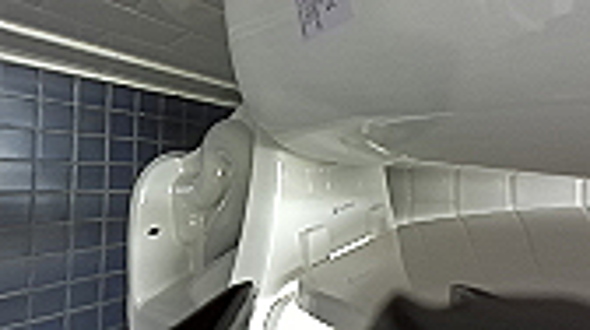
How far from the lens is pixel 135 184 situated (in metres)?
0.635

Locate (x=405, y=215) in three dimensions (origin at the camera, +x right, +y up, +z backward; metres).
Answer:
(0.221, -0.081, -0.605)

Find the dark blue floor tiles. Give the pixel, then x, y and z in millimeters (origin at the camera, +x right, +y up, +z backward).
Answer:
[54,177], at (-407, -6, -541)

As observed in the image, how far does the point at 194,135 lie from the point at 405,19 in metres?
0.641

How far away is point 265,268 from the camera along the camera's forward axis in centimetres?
31.2

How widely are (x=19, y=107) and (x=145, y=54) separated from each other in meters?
0.222

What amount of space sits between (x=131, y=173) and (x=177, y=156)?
0.316 feet

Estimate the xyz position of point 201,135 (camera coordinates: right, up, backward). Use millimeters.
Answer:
(-212, 92, -753)

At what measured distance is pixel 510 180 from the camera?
495 mm

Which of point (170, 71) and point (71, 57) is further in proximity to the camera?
point (170, 71)

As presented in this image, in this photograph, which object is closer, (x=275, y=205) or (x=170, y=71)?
(x=275, y=205)

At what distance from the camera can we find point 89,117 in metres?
0.583

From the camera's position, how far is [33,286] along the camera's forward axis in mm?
513

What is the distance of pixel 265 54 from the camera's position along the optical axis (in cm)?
24.2

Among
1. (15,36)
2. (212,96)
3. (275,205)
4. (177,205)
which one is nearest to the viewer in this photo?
(275,205)

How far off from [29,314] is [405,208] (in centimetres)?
67.0

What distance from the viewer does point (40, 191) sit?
20.73 inches

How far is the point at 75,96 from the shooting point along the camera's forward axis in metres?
0.569
